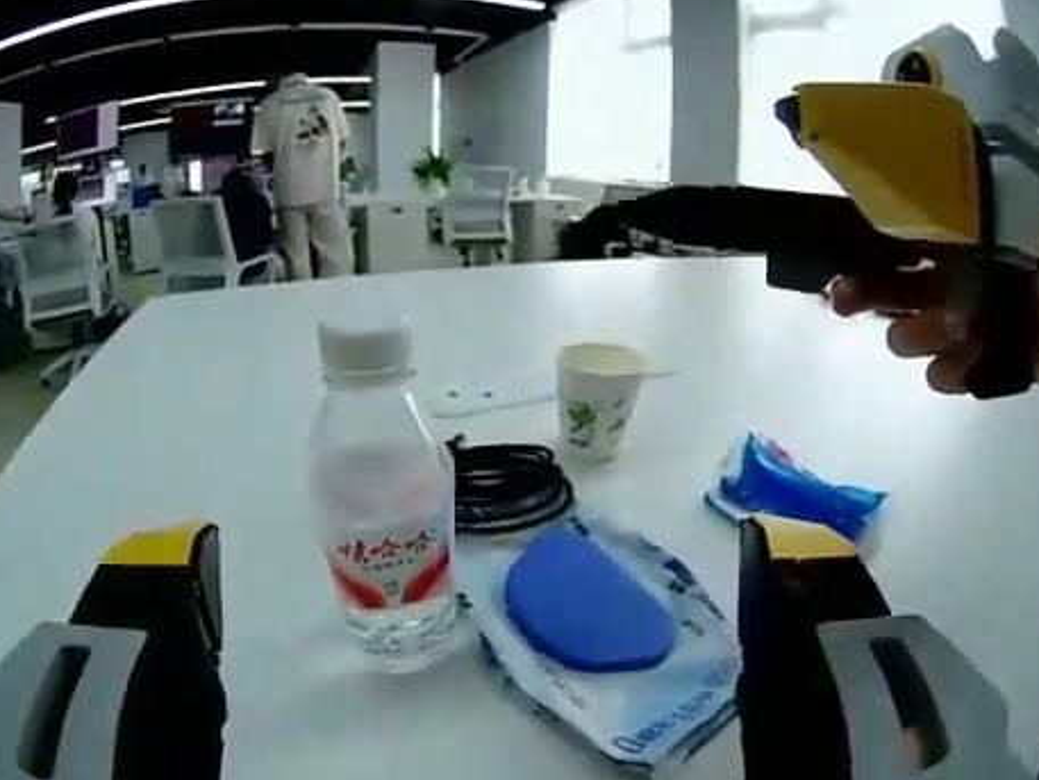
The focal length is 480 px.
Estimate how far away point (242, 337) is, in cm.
62.9
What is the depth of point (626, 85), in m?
3.336
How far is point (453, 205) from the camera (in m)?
3.204
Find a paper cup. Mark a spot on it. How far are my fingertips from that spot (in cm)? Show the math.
Where the fingertips would meet: at (457, 509), depth ≈ 12.4 cm
Paper cup: at (601, 396), depth ≈ 34.9 cm
Ahead = object depth - fingertip depth = 34.9 - 12.4 = 22.5 cm
Right of the fingertips ≈ 10.3 cm
Down from the fingertips ≈ 0.4 cm
Total distance = √(ahead² + right² + down²) = √(22.5² + 10.3² + 0.4²) = 24.7 cm
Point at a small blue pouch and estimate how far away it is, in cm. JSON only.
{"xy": [792, 485], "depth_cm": 27.7}
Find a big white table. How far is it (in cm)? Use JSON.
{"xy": [214, 446], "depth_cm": 37.3}
